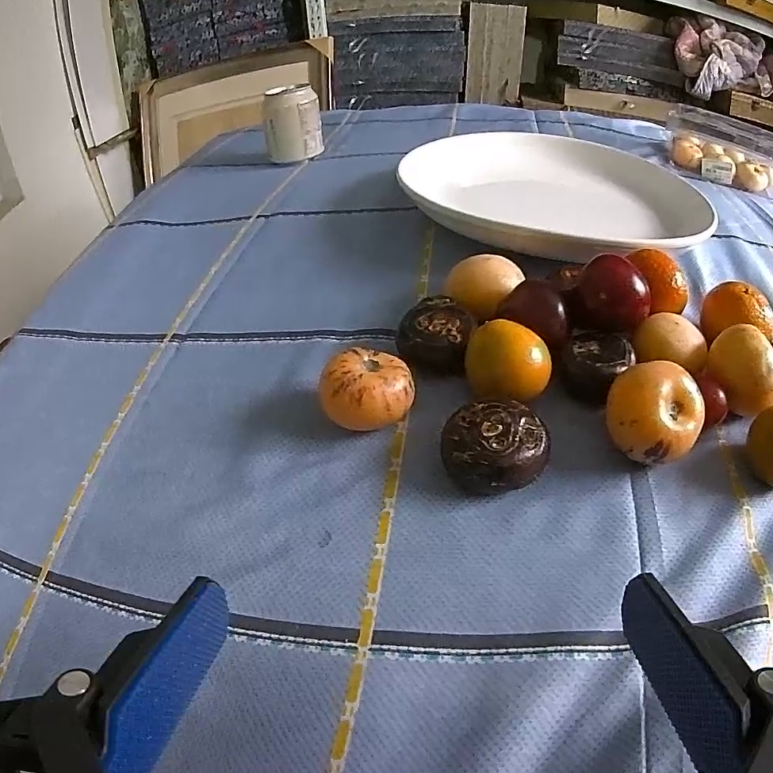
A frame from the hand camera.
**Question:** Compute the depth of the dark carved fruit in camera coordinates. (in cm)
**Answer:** 18.3 cm

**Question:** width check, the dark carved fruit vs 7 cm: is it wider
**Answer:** no

